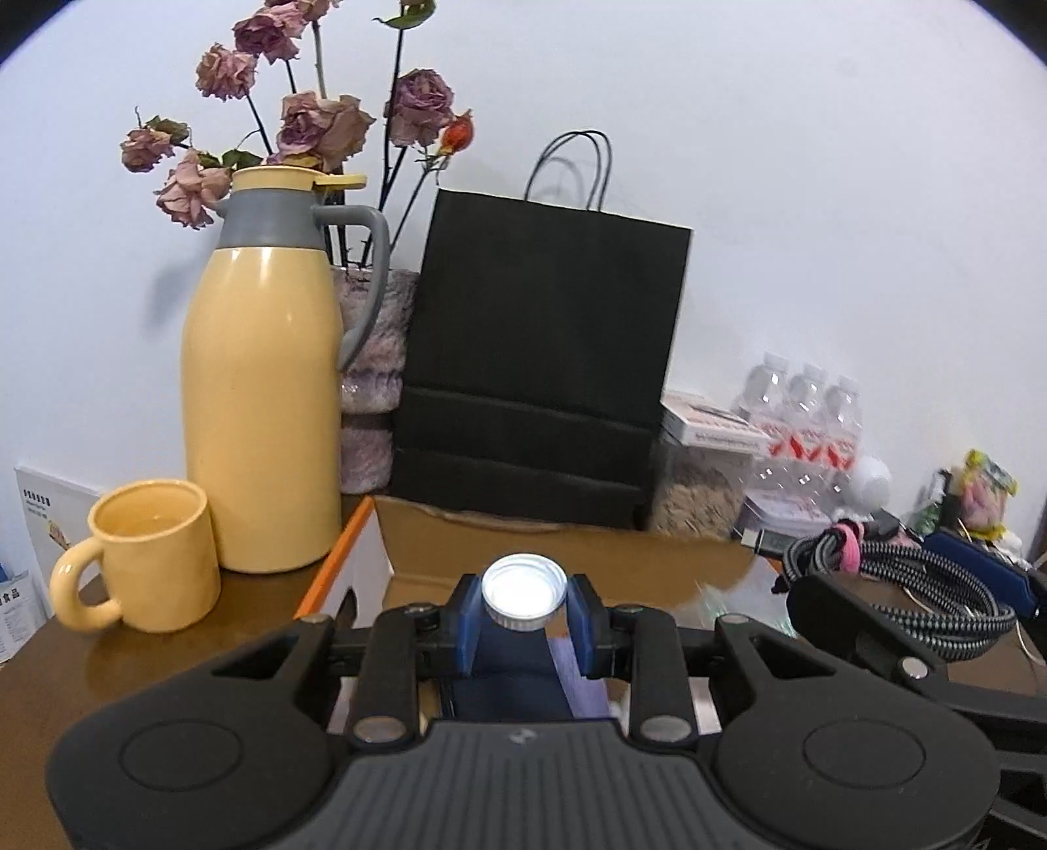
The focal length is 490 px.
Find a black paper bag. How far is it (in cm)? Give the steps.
Location: (544, 386)
Edges: (406, 345), (664, 381)
Span in the image = sqrt((664 - 406)**2 + (381 - 345)**2) = 260 px
True span ~ 25.1 cm
Distance = focal length * true span / span in the image = 490 * 25.1 / 260 = 47.3 cm
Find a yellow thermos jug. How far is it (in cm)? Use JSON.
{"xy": [262, 419], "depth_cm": 30.9}
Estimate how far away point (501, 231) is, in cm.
41.8
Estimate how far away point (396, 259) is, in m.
0.52
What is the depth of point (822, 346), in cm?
54.1
